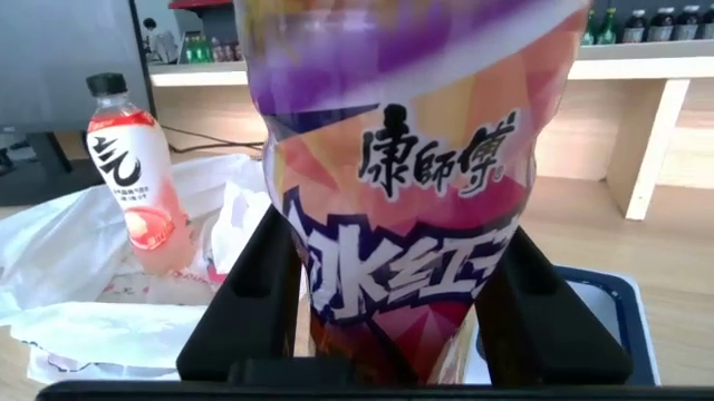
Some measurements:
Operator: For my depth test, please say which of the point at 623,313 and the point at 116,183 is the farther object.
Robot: point at 116,183
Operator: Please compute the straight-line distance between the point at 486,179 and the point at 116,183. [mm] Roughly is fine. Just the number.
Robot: 374
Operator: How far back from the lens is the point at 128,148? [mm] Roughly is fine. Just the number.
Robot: 330
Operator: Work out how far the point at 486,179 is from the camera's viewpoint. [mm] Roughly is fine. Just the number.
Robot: 63
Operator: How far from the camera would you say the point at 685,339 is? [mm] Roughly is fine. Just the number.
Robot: 277
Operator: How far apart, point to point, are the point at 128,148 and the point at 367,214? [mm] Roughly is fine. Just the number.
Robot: 342
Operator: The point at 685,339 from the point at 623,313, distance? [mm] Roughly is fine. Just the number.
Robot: 109
